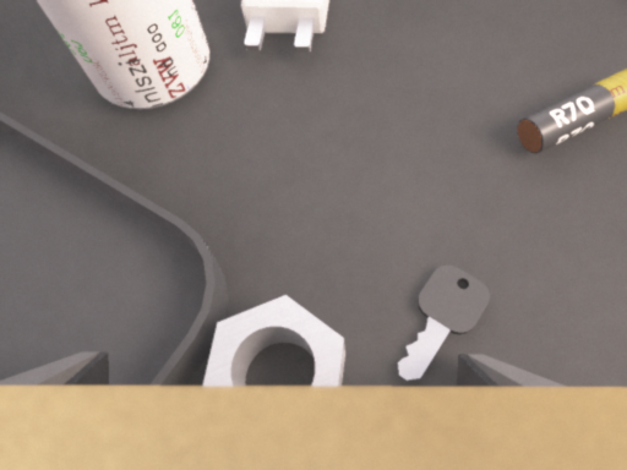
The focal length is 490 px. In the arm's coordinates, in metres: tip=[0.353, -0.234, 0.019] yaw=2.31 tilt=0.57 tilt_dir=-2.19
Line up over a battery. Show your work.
Battery: at (573, 114)
Where the gripper would land: (290, 380)
Gap right in the picture ≈ 0.105 m
Gap up in the picture ≈ 0.090 m
Picture right, in the arm's axes = (cos(yaw), sin(yaw)) = (cos(2.31), sin(2.31)) = (-0.674, 0.739)
Picture up, in the arm's axes = (-sin(yaw), cos(yaw)) = (-0.739, -0.674)
Move = gap right · picture right + gap up · picture up = 0.105 · (-0.674, 0.739) + 0.090 · (-0.739, -0.674) = (-0.137, 0.017) m
Goal = tip + move = (0.353, -0.234) + (-0.137, 0.017) = (0.216, -0.217) m
Distance to move = √((-0.137)² + 0.017²) = 0.138 m
Lined up before moving (within 0.02 m)? 0.138 ≥ 0.02, so no
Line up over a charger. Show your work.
Charger: at (284, 20)
Where the gripper would land: (290, 380)
Gap right in the picture ≈ -0.003 m
Gap up in the picture ≈ 0.156 m
Picture right, in the arm's axes = (cos(yaw), sin(yaw)) = (cos(2.31), sin(2.31)) = (-0.674, 0.739)
Picture up, in the arm's axes = (-sin(yaw), cos(yaw)) = (-0.739, -0.674)
Move = gap right · picture right + gap up · picture up = -0.003 · (-0.674, 0.739) + 0.156 · (-0.739, -0.674) = (-0.113, -0.107) m
Goal = tip + move = (0.353, -0.234) + (-0.113, -0.107) = (0.240, -0.341) m
Distance to move = √((-0.113)² + (-0.107)²) = 0.156 m
Lined up before moving (within 0.02 m)? 0.156 ≥ 0.02, so no
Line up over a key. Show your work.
Key: at (443, 316)
Where the gripper would land: (290, 380)
Gap right in the picture ≈ 0.051 m
Gap up in the picture ≈ 0.019 m
Picture right, in the arm's axes = (cos(yaw), sin(yaw)) = (cos(2.31), sin(2.31)) = (-0.674, 0.739)
Picture up, in the arm's axes = (-sin(yaw), cos(yaw)) = (-0.739, -0.674)
Move = gap right · picture right + gap up · picture up = 0.051 · (-0.674, 0.739) + 0.019 · (-0.739, -0.674) = (-0.048, 0.025) m
Goal = tip + move = (0.353, -0.234) + (-0.048, 0.025) = (0.305, -0.209) m
Distance to move = √((-0.048)² + 0.025²) = 0.054 m
Lined up before moving (within 0.02 m)? 0.054 ≥ 0.02, so no
